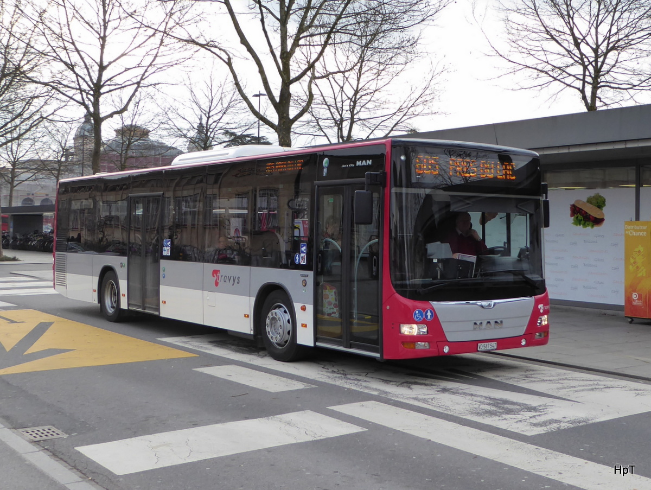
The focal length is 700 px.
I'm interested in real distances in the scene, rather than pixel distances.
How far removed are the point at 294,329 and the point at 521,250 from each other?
3099mm

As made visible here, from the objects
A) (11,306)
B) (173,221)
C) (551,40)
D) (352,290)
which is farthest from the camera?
(551,40)

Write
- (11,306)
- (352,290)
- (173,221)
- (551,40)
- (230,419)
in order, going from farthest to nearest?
1. (551,40)
2. (11,306)
3. (173,221)
4. (352,290)
5. (230,419)

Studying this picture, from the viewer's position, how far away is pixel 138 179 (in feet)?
43.3

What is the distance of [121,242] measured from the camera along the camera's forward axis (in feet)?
44.6

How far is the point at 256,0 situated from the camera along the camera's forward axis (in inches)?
802

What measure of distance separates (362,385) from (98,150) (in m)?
22.6

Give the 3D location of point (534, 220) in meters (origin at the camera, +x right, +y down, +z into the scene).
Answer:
(2.67, -0.31, 8.98)

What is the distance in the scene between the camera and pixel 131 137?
39.2 metres

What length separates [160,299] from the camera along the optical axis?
12.4 meters

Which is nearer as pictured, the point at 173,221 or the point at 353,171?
the point at 353,171

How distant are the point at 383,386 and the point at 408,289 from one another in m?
1.19

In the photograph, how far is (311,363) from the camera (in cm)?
958

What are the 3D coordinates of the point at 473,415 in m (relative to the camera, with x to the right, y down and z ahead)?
(1.42, 1.63, 6.71)

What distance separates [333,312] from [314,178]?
1765 millimetres

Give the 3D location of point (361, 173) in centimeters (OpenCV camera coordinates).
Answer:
(43, -86, 849)

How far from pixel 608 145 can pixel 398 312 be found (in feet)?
24.4

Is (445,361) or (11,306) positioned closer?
(445,361)

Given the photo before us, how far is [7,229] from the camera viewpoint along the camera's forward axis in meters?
57.6

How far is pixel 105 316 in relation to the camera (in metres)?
14.3

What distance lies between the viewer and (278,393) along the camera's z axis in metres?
7.64

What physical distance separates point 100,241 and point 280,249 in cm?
618

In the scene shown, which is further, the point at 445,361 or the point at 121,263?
the point at 121,263
